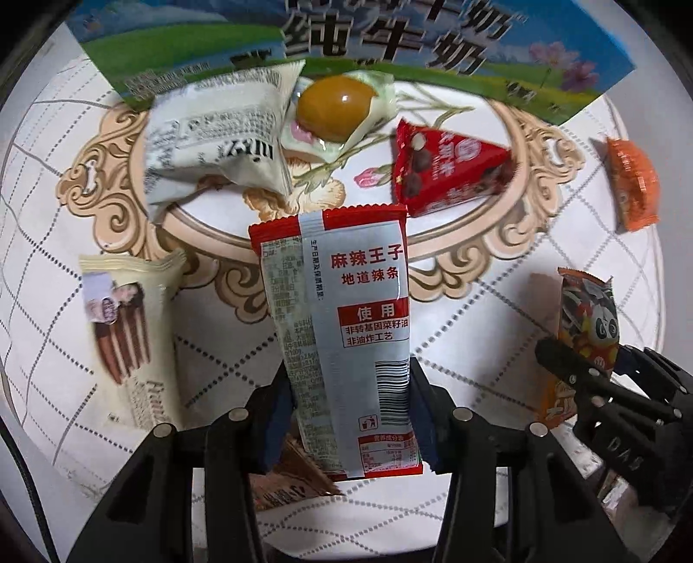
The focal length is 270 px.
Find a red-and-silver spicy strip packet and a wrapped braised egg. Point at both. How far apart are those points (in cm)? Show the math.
Red-and-silver spicy strip packet: at (347, 329), depth ~ 9.1 cm
Wrapped braised egg: at (334, 108), depth ~ 11.6 cm
Offset in the image plane ~ 11.0 cm
Depth offset = 11.6 - 9.1 = 2.5 cm
Straight-line distance = sqrt(offset in the image plane**2 + depth offset**2) = sqrt(11.0**2 + 2.5**2) = 11.3 cm
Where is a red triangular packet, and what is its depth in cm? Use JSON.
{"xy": [446, 169], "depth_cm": 12.3}
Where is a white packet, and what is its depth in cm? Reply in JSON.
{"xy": [212, 139], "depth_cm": 10.3}
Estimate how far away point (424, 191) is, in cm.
12.9
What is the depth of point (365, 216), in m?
0.082
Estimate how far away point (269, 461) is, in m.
0.064
